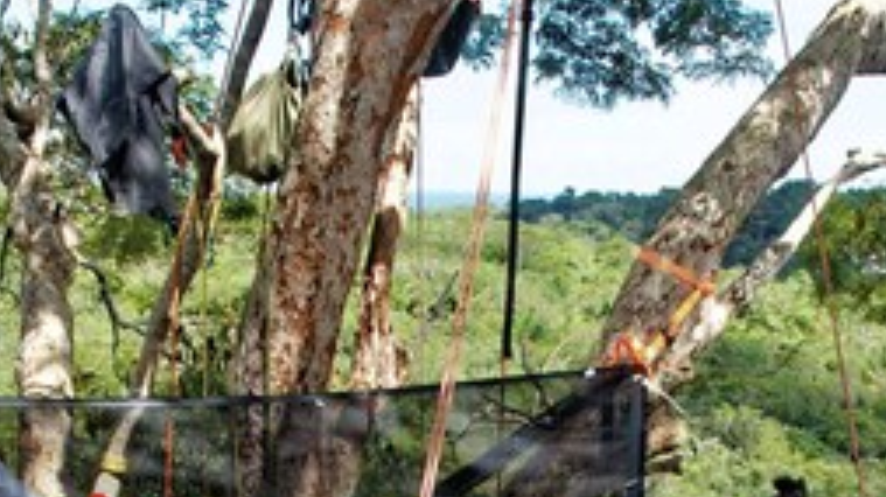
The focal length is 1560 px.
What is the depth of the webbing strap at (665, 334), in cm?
236.9
